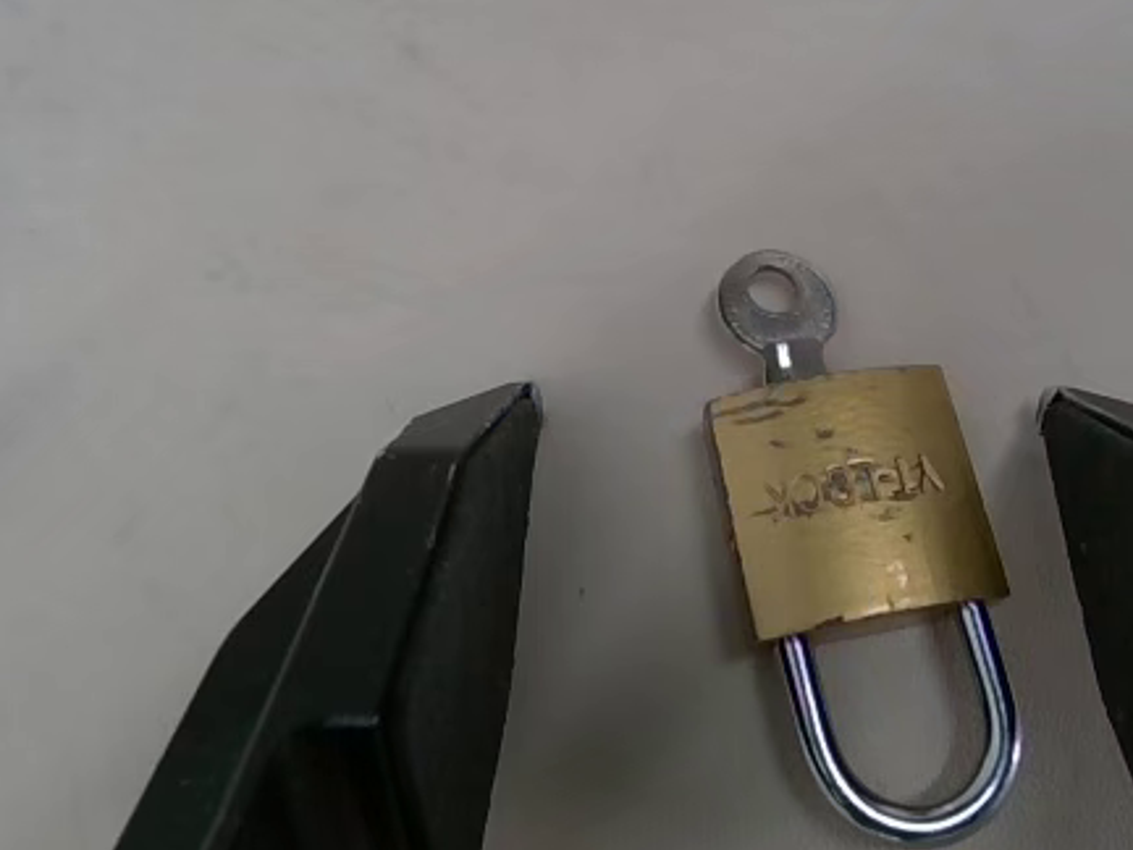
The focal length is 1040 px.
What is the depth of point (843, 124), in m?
0.118
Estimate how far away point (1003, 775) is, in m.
0.092
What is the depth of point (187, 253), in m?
0.107
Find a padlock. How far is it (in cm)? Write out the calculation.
Pixel: (853, 505)
Edge pixels: (779, 253), (949, 840)
Size in the image = √((949 - 779)² + (840 - 253)²) = 611 px
Actual size ≈ 5.9 cm
Depth = focal length × actual size / size in the image = 1040 × 5.9 / 611 = 10.0 cm
